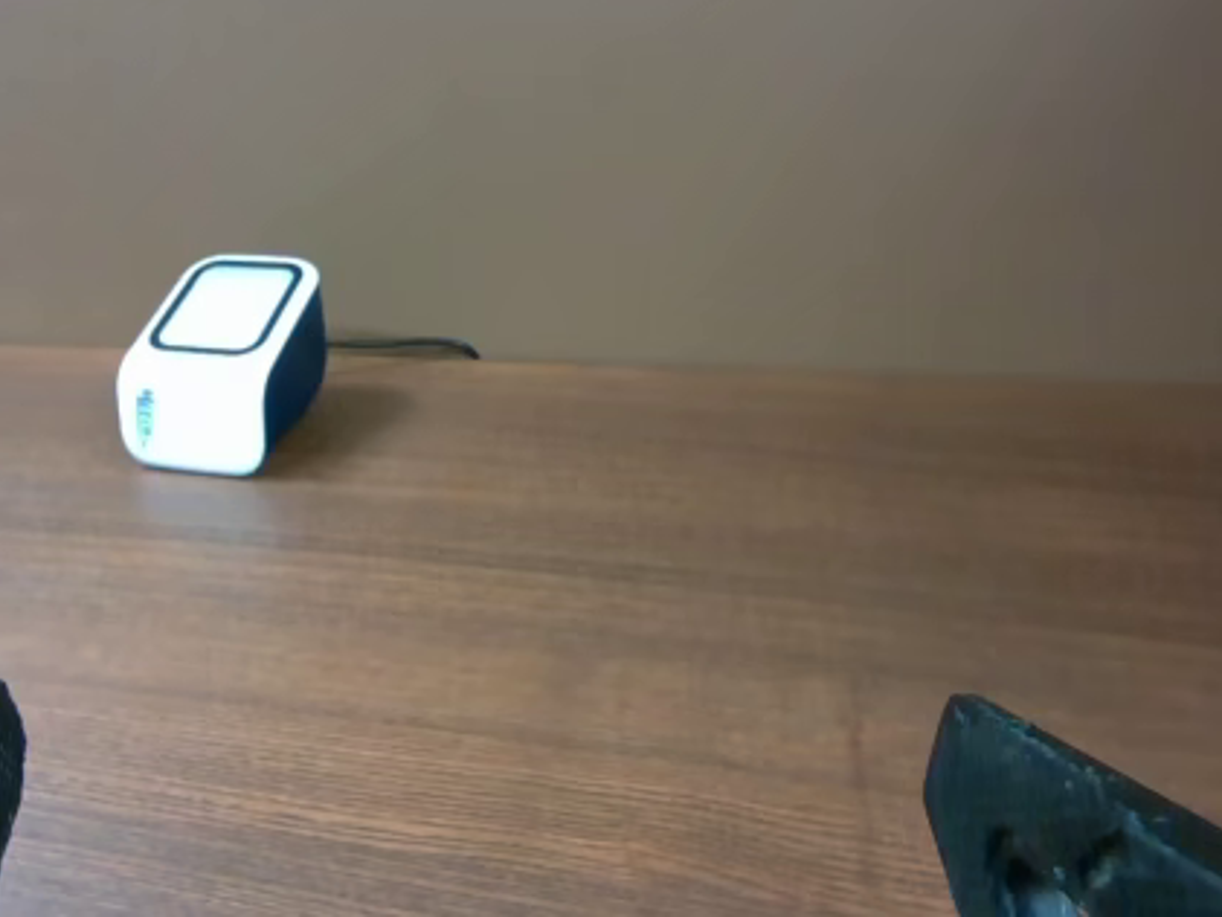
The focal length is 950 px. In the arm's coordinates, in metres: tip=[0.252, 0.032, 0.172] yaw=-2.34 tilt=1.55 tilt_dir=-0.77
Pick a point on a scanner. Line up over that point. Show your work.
Scanner: at (222, 369)
Going straight down, the gripper lands: below the picture
Offset right in the picture ~ -0.142 m
Offset up in the picture ~ 0.382 m
Picture right, in the arm's axes = (cos(yaw), sin(yaw)) = (cos(-2.34), sin(-2.34)) = (-0.696, -0.718)
Picture up, in the arm's axes = (-sin(yaw), cos(yaw)) = (0.718, -0.696)
Move = offset right * picture right + offset up * picture up = -0.142 * (-0.696, -0.718) + 0.382 * (0.718, -0.696) = (0.373, -0.164) m
Goal = tip + move = (0.252, 0.032) + (0.373, -0.164) = (0.625, -0.132) m
Distance to move = sqrt(0.373**2 + (-0.164)**2) = 0.407 m
Already lined up (within 0.02 m)? 0.407 >= 0.02, so no
